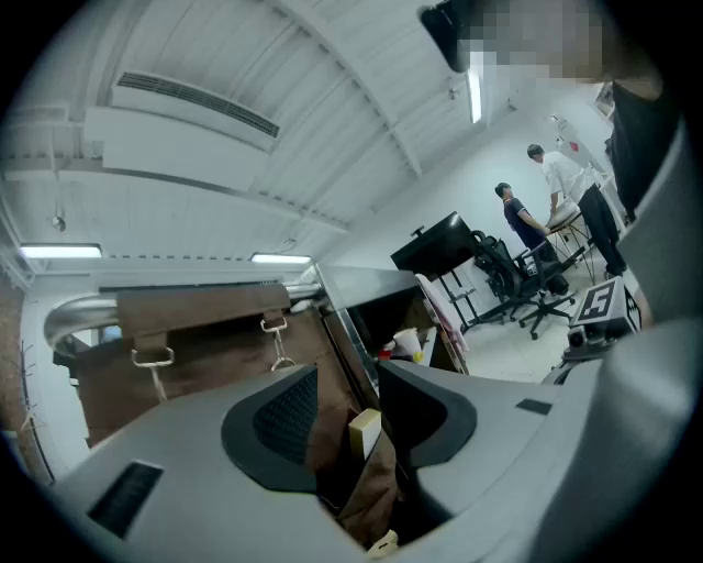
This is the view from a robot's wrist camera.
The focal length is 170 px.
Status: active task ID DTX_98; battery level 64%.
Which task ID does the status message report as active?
DTX_98
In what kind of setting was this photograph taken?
An indoor workspace
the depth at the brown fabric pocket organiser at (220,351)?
Its depth is about 11.5 cm.
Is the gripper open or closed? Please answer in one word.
Open
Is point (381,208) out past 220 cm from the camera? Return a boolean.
true
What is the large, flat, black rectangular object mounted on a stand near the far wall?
A display screen
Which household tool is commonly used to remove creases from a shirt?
A clothes iron
